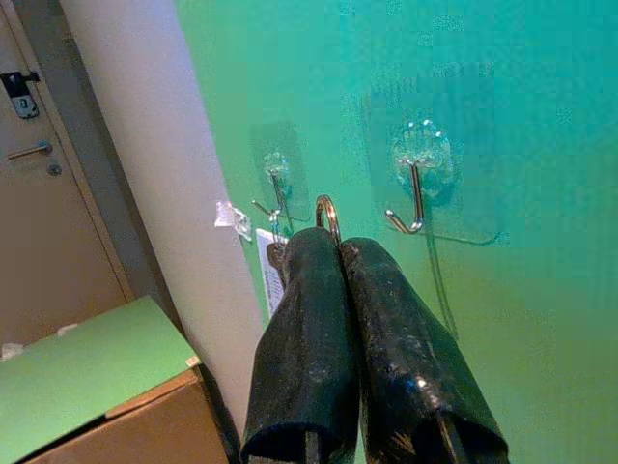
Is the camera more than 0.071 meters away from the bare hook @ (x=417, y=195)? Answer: yes
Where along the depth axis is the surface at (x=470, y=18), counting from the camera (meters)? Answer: 0.108 meters
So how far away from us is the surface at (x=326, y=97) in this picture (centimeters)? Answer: 17.1 centimeters
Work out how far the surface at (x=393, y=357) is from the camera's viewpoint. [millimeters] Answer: 60 millimeters
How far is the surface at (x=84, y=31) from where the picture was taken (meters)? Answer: 0.683 meters
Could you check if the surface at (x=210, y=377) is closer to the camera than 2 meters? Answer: yes
